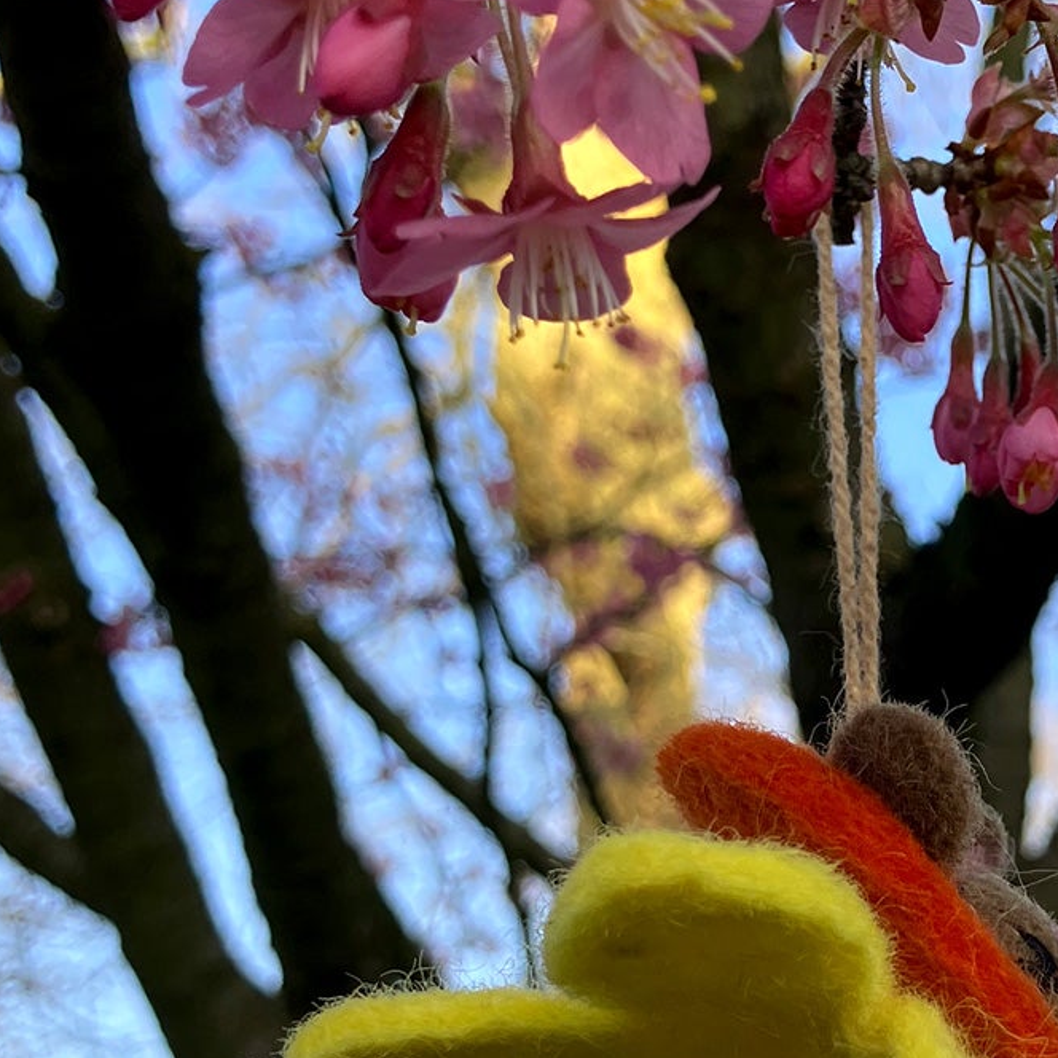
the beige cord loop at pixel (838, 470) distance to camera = 270 millimeters
